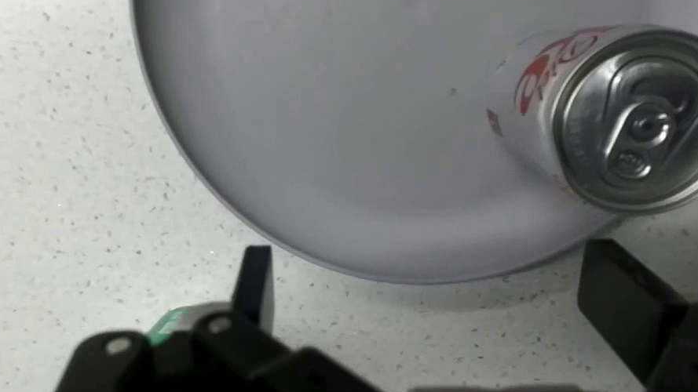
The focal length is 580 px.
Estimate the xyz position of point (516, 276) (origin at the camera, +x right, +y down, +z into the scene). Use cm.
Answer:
(8.4, 4.1, 29.4)

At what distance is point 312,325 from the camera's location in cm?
31.0

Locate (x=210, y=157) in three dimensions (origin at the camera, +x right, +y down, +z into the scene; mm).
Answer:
(-69, -19, 284)

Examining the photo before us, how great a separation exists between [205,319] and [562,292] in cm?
22.6

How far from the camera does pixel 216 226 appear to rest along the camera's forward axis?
30.1cm

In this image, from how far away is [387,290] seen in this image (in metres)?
0.302

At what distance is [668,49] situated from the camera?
0.537 ft

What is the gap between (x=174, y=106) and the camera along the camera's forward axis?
279 millimetres

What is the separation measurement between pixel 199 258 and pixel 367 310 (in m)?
0.095

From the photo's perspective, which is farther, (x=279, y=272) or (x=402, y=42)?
(x=279, y=272)

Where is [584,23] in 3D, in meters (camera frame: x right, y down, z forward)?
(0.104, -0.076, 0.262)

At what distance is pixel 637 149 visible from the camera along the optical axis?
6.66 inches

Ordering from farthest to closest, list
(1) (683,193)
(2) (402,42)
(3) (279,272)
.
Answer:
(3) (279,272)
(2) (402,42)
(1) (683,193)

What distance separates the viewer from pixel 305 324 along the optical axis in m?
0.310

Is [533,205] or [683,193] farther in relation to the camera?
[533,205]

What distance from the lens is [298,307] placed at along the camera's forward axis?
308mm

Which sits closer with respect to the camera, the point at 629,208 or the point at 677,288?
the point at 629,208

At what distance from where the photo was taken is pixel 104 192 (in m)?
0.301

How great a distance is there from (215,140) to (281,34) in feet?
0.200

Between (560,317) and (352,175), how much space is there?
12.8 cm

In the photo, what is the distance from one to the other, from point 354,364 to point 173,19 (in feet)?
0.658

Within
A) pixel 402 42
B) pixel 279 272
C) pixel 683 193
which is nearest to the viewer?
pixel 683 193

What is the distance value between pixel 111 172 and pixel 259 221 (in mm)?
85
